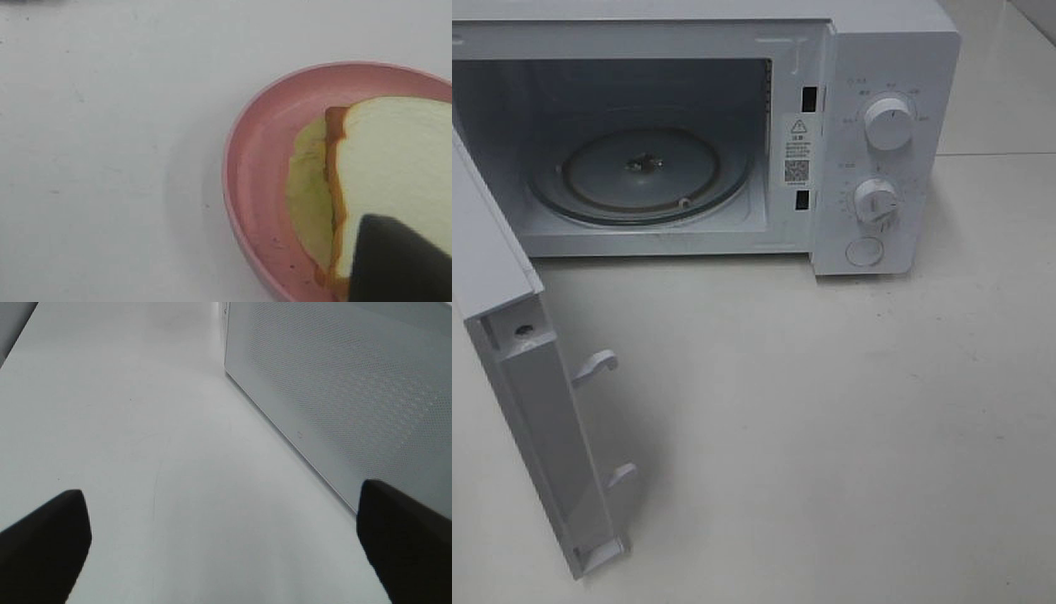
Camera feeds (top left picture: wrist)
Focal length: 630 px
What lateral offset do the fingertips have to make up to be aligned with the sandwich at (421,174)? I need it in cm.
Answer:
right 14.7 cm
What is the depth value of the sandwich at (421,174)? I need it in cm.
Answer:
35.8 cm
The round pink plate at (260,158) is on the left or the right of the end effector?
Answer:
right
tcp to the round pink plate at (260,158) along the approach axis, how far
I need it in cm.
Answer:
26.8 cm
